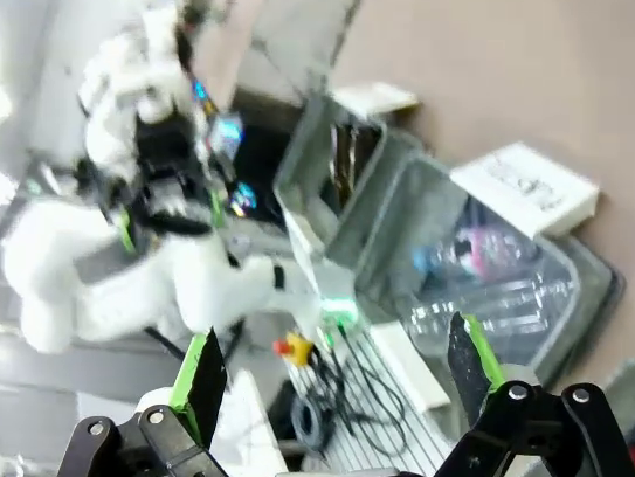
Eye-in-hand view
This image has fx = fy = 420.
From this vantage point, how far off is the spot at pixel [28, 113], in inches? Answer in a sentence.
The spot at pixel [28, 113] lies at roughly 149.1 inches from the camera.
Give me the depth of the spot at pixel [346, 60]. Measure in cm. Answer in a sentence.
The range from the camera to the spot at pixel [346, 60] is 87.0 centimetres.
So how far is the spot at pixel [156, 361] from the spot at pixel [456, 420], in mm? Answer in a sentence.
The Euclidean distance from the spot at pixel [156, 361] to the spot at pixel [456, 420] measures 3460 millimetres.
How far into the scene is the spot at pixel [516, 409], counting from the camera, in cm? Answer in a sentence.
The spot at pixel [516, 409] is at a depth of 9.1 centimetres.
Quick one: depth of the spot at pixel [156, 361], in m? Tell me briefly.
The depth of the spot at pixel [156, 361] is 3.399 metres.
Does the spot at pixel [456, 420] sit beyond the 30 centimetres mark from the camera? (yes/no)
Yes.
